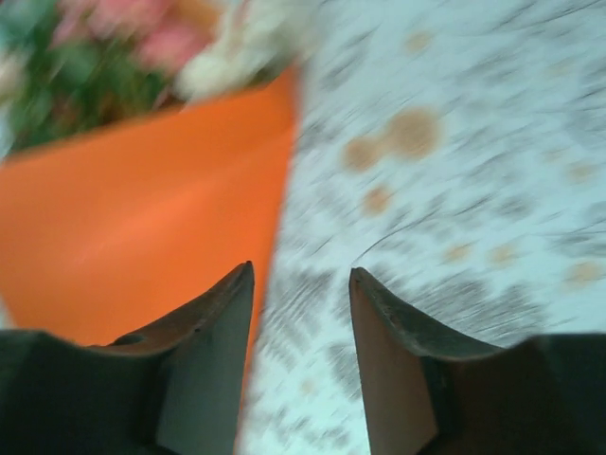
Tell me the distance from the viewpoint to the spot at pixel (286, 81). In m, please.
approx. 0.285 meters
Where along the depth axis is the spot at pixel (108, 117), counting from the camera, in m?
approx. 0.337 meters
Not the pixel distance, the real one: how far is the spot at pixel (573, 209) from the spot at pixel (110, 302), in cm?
approx. 35.9 centimeters
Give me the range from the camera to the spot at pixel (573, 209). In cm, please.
approx. 23.3 centimeters
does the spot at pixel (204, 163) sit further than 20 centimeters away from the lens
yes
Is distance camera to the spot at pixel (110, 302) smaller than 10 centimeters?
no
